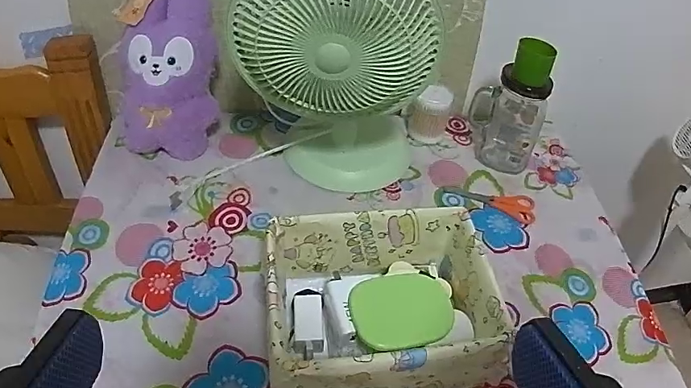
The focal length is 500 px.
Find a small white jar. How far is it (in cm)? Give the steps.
Position in the image: (430, 113)
Opposite edges: (416, 142), (442, 85)
Size in pixels = √((442 − 416)² + (142 − 85)²) = 63 px
True size ≈ 9.2 cm
Distance from the camera = focal length × true size ÷ size in pixels = 500 × 9.2 ÷ 63 = 73.0 cm
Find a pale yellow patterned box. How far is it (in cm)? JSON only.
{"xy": [382, 373], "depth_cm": 35.5}
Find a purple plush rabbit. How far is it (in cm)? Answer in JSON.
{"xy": [165, 76], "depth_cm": 60.1}
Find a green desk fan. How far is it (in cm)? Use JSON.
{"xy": [337, 60], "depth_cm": 45.3}
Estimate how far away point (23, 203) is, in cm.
82.2
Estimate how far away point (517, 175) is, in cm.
65.6
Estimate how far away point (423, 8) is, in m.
0.431
